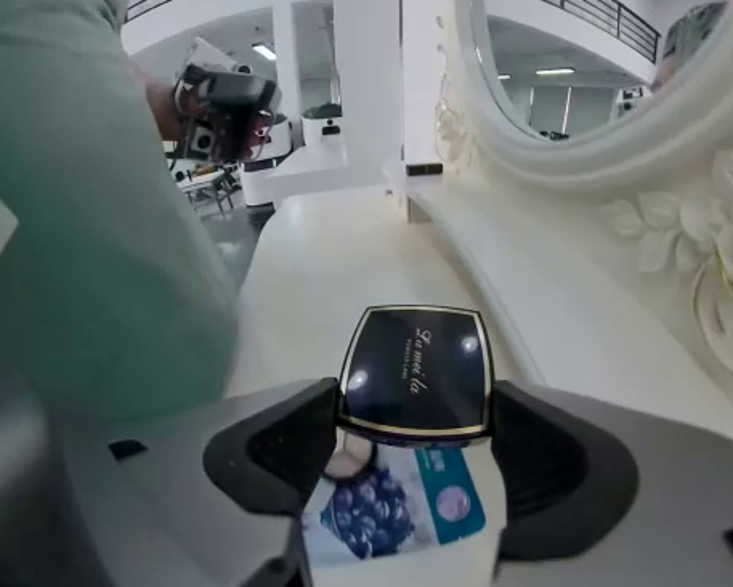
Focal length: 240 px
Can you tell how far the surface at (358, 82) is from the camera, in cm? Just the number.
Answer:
75.4
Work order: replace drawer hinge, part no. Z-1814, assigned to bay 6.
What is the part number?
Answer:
The part number is Z-1814.
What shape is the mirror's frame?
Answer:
Rounded, like an oval
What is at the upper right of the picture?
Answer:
A mirror in an ornate white frame
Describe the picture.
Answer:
A gripper with black fingertips holds a dark, gold-edged case above a packet with blueberries on it, at a white dressing table with an ornate mirror, while someone in green stands at the left.
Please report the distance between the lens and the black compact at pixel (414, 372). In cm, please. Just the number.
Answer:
10.5
